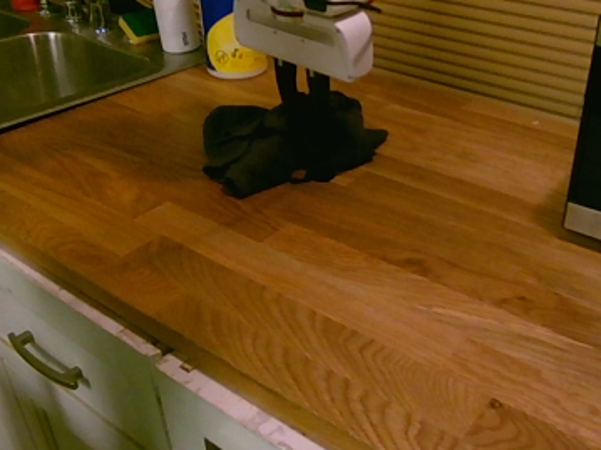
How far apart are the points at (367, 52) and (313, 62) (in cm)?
7.0
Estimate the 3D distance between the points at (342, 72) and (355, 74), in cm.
1.9
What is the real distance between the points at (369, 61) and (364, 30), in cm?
3.5
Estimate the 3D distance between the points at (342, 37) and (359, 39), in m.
0.020
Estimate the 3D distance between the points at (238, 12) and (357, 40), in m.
0.184
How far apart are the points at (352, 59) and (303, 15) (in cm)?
7.9
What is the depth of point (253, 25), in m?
0.806
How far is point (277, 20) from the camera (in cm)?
77.8
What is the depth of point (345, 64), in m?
0.733
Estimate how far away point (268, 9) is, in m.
0.775
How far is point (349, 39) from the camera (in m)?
0.708
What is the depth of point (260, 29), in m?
0.800
